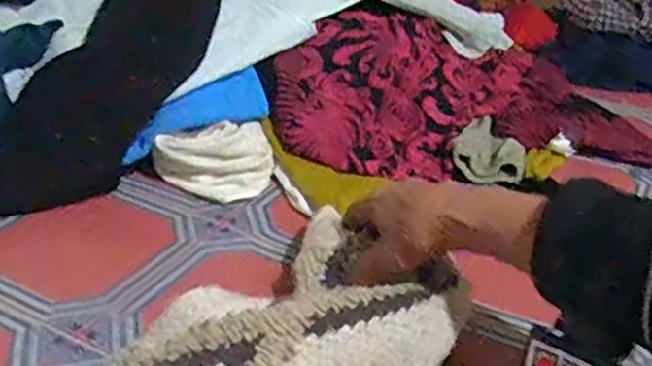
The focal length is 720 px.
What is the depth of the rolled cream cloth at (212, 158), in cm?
67.7
